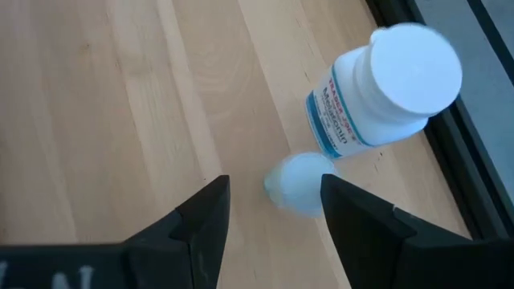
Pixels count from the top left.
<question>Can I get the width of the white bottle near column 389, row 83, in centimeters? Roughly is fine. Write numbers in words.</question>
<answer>Five centimetres.</answer>
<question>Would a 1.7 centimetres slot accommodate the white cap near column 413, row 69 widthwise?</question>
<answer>No.</answer>
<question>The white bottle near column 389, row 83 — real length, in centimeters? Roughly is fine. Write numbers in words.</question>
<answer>Eight centimetres.</answer>
